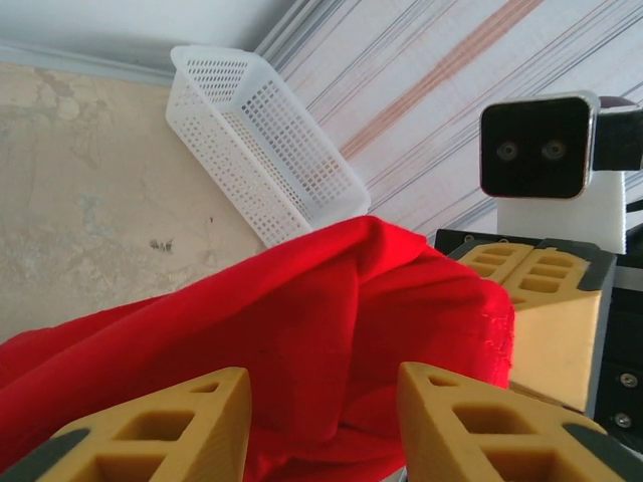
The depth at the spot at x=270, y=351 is 103mm.
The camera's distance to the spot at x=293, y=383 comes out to 101mm.
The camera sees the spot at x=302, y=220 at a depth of 526mm.
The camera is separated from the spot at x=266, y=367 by 103mm.
